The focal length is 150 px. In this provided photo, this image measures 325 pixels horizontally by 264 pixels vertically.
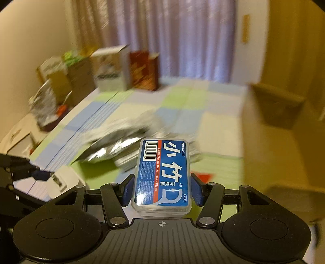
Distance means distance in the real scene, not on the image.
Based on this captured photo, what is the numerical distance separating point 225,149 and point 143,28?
4.614 ft

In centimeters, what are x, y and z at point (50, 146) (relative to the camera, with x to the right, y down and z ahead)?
(-35.4, 1.8, 38.9)

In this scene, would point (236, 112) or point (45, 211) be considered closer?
point (45, 211)

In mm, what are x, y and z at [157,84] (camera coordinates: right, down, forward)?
(-17, -227, 584)

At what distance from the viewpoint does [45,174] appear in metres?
0.182

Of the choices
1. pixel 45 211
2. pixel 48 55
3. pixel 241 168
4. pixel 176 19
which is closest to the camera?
pixel 45 211

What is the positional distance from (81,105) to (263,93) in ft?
2.126

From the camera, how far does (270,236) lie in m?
0.039

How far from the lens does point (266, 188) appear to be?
14.5cm

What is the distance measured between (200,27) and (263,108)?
1180 mm

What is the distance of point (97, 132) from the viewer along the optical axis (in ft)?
1.059

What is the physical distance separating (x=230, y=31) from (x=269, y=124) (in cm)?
114.9

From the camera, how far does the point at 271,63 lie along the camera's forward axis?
0.488 meters

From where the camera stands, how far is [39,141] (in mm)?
812

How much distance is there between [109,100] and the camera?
0.561 m

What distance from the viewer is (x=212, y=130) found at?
0.403 metres

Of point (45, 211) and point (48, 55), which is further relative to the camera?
point (48, 55)
